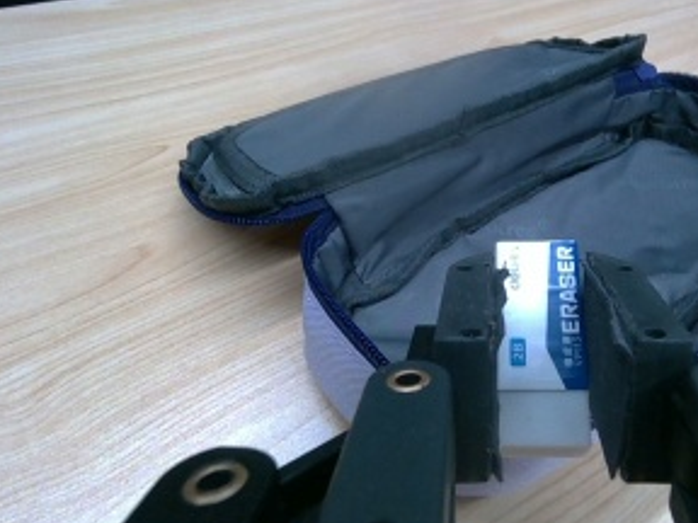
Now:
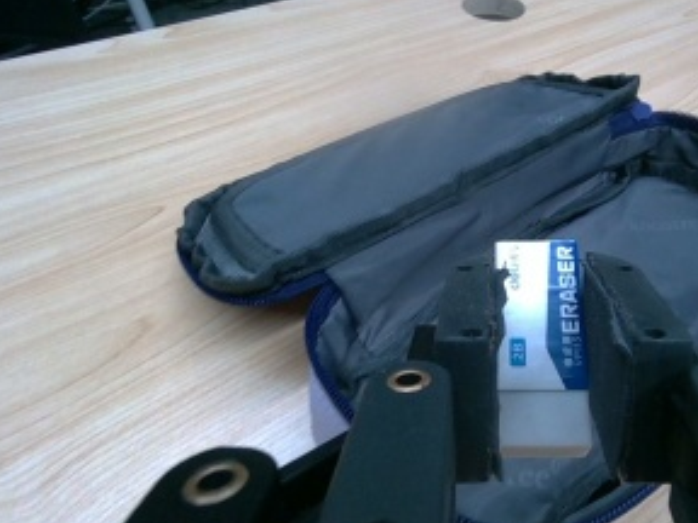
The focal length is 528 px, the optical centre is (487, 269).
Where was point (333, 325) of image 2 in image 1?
[330, 250]
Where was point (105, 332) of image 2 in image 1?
[103, 257]
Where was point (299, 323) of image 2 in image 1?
[296, 256]
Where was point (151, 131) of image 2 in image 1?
[159, 78]
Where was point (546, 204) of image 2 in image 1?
[548, 157]
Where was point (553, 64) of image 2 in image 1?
[562, 34]
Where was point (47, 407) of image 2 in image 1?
[42, 322]
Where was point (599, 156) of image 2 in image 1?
[603, 113]
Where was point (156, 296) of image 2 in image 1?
[155, 226]
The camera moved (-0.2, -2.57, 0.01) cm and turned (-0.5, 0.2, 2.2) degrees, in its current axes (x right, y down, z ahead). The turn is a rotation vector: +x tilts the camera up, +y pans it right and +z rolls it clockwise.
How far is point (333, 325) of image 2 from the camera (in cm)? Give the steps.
Match in image 1: (330, 250)
Lens distortion: small
Without the rotation = (330, 250) rotated by (0.5, -0.2, -2.2) degrees = (327, 251)
Disparity in y = 251 - 325 = -74 px
Pixels from centre = 251 - 269 = -18 px
Depth = (focal length * move down - pixels from centre * move ahead) / disparity = (528 * (-2.57) - (-18) * 0.01) / (-74) = (-1356.96 - (-0.18)) / (-74) = -1356.78 / (-74) = 18.3 cm
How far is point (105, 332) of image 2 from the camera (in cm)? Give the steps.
Match in image 1: (103, 257)
Lens distortion: small
Without the rotation = (103, 257) rotated by (0.5, -0.2, -2.2) degrees = (100, 267)
Disparity in y = 267 - 332 = -65 px
Pixels from centre = 267 - 269 = -2 px
Depth = (focal length * move down - pixels from centre * move ahead) / disparity = (528 * (-2.57) - (-2) * 0.01) / (-65) = (-1356.96 - (-0.02)) / (-65) = -1356.94 / (-65) = 20.9 cm
